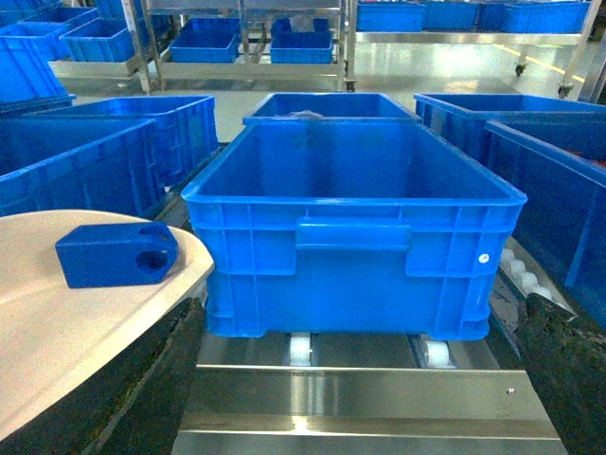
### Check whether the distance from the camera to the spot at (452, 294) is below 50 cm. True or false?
true

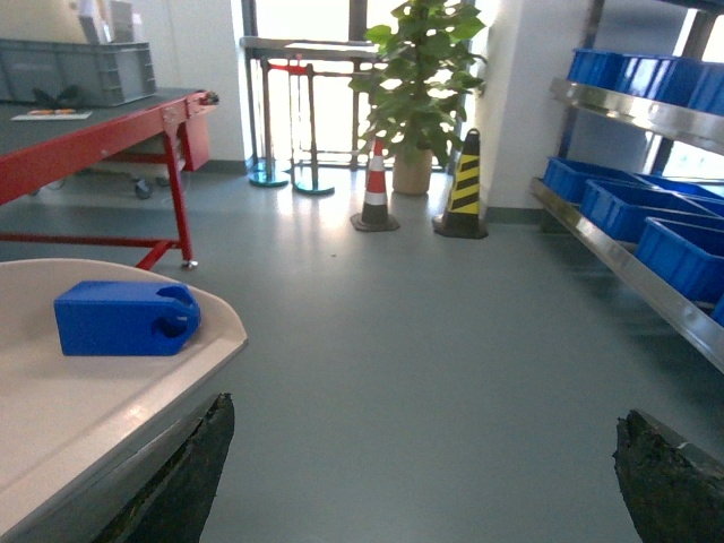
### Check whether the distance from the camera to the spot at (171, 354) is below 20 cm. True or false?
false

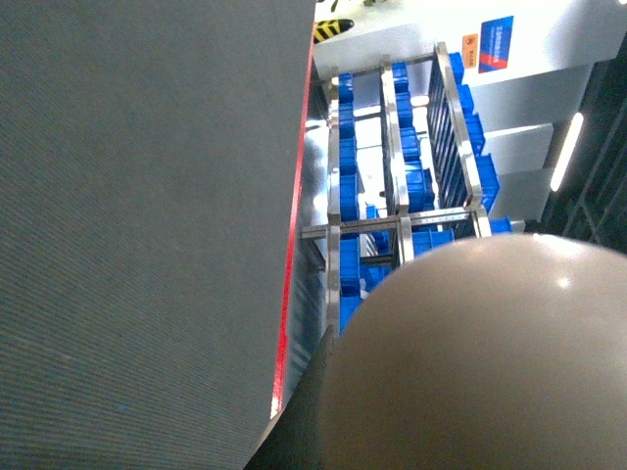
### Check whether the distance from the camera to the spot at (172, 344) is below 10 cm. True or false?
false

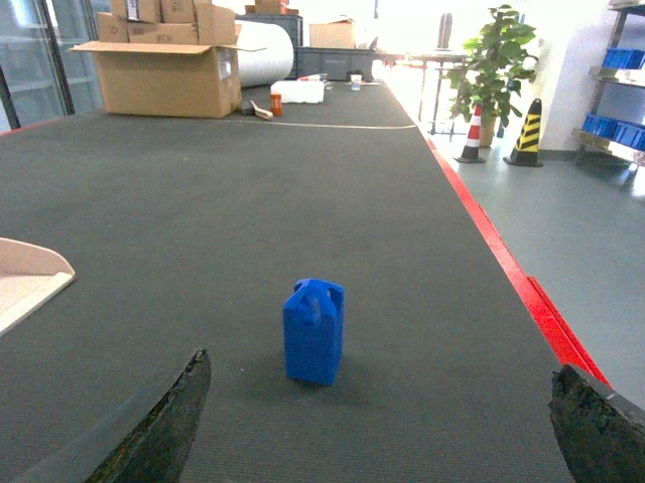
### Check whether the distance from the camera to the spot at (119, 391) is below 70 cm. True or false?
true

